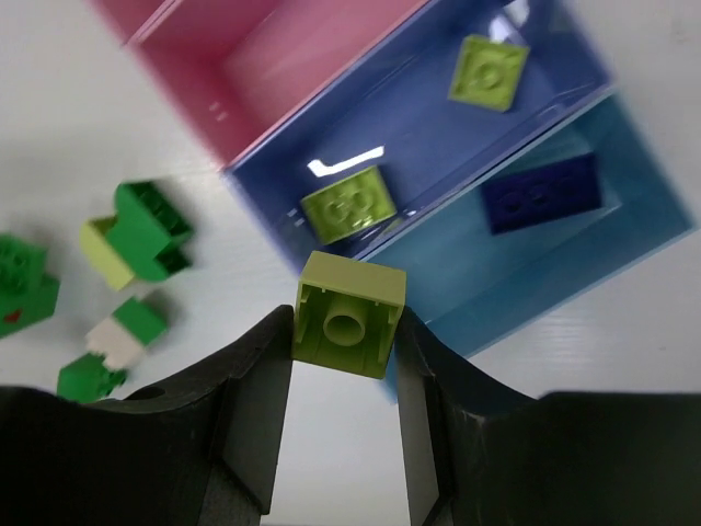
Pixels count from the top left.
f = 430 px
The depth at the spot at pixel <629, 73> is 24.0 cm.
The depth at the spot at pixel <297, 168> is 27.6 cm.
The depth at the spot at pixel <429, 345> is 10.4 cm.
The depth at the spot at pixel <70, 259> is 31.9 cm.
